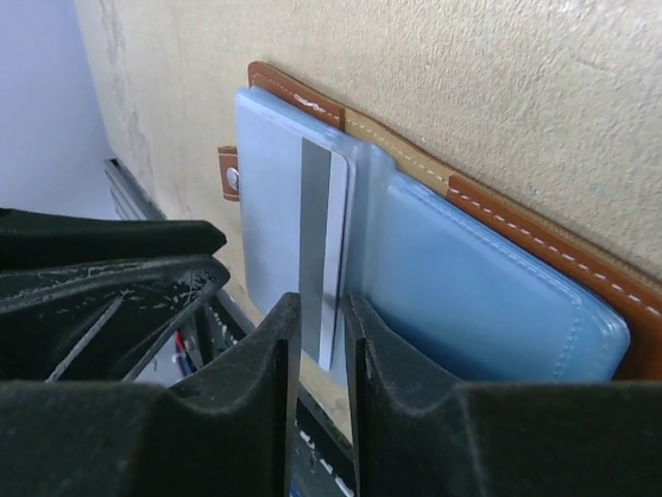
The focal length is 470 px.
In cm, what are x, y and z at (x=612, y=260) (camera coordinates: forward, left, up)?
(7.8, -4.7, -0.2)

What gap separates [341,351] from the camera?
15.7 cm

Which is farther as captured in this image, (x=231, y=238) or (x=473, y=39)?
(x=231, y=238)

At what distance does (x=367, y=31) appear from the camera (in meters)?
0.115

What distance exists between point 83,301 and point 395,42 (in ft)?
0.401

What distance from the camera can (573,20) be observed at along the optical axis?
0.239ft

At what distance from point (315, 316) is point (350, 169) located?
0.060 meters

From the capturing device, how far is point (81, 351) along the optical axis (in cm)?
15.6

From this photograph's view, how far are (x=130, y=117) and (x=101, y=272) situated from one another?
0.308m

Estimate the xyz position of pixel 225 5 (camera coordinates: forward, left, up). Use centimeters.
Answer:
(18.0, 4.1, 9.4)

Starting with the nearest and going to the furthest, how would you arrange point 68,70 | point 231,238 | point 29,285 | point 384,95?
1. point 384,95
2. point 29,285
3. point 231,238
4. point 68,70

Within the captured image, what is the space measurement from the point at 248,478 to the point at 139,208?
0.491 m

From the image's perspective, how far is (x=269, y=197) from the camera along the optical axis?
16.1 centimetres

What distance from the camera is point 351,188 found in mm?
122

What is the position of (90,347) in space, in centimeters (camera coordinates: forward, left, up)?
(15.8, 8.2, -3.4)

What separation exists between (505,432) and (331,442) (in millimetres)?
204

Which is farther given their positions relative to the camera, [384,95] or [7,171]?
[7,171]

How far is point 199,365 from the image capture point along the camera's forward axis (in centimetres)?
39.8

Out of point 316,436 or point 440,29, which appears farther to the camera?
point 316,436

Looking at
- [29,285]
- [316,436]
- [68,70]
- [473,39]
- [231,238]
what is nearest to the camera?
[473,39]

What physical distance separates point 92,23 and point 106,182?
0.236 m

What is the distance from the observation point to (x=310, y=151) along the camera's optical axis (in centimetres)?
13.2

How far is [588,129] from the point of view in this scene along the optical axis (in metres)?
0.076
